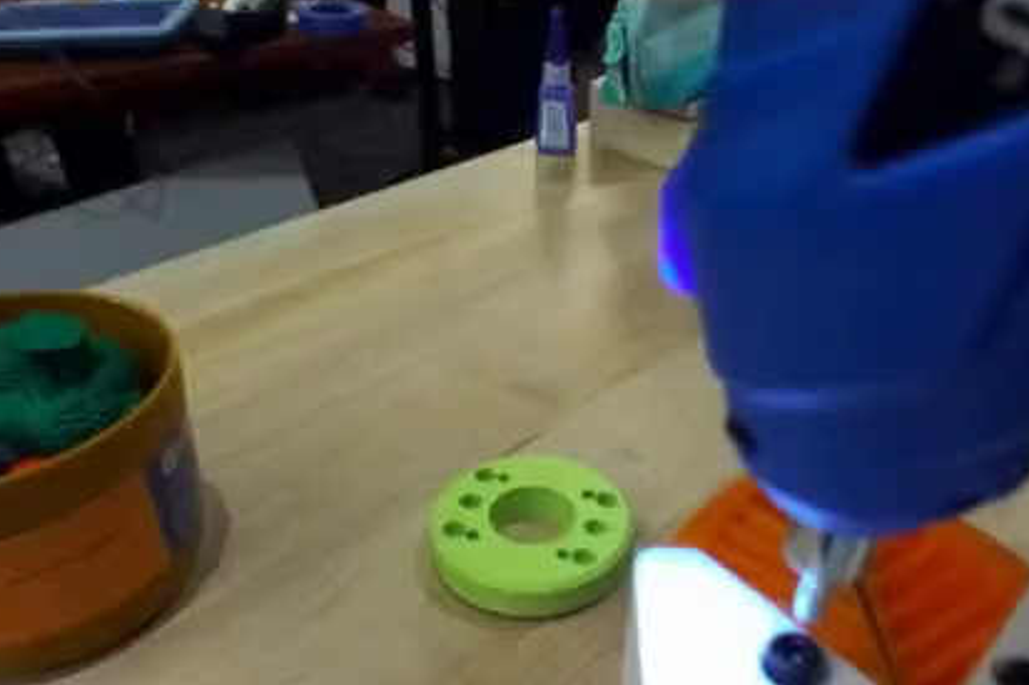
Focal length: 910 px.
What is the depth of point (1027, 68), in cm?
8.4
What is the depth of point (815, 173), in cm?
9.5
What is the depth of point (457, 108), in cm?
262.3
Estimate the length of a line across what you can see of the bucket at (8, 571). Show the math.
True size ~ 15.5 cm
Edge pixels: (1, 297), (1, 676)
Apparent size = 676 - 297 = 379 px
